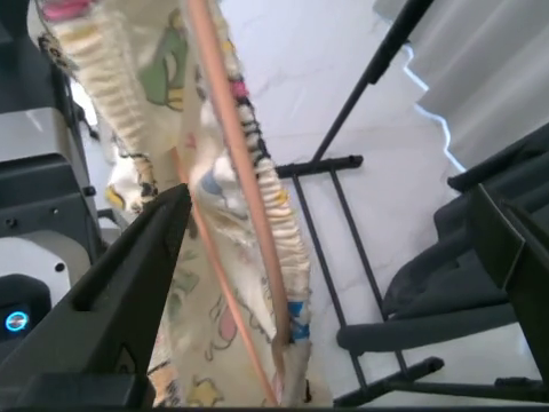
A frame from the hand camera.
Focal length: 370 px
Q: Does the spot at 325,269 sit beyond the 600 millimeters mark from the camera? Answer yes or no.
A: Yes.
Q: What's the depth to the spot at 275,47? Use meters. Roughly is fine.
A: I'd estimate 1.45 meters.
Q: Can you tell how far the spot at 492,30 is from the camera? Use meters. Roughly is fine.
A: Somewhere near 1.17 meters.
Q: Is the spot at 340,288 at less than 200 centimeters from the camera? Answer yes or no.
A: Yes.
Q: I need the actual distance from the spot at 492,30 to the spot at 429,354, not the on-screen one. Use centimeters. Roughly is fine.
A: Around 108 centimeters, point to point.
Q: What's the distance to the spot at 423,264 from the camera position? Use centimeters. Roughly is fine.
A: Depth: 76 centimeters.
